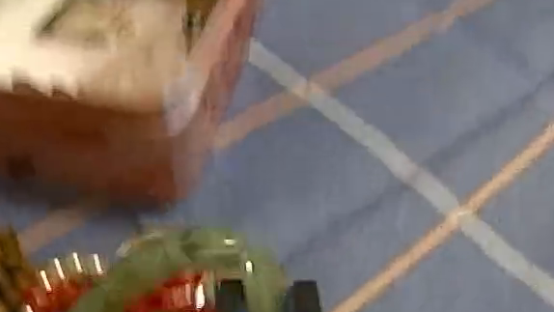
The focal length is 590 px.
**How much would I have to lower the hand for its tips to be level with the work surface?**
roughly 2.1 inches

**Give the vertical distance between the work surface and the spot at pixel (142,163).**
roughly 1.0 inches

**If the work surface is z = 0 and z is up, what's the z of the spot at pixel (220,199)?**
roughly 0.0 inches

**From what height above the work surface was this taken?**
roughly 6.7 inches

